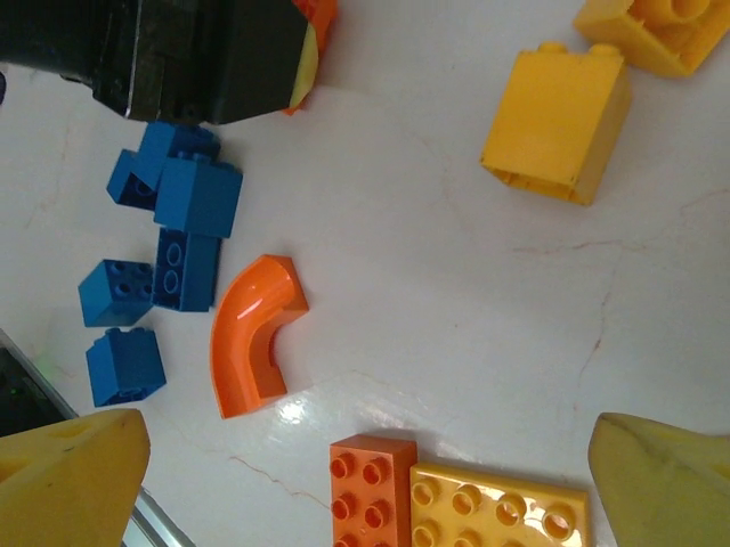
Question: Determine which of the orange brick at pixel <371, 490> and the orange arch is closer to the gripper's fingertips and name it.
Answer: the orange brick

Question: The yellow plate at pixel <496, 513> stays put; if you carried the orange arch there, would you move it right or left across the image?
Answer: right

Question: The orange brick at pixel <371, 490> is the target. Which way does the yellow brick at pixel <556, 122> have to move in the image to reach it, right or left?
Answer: left

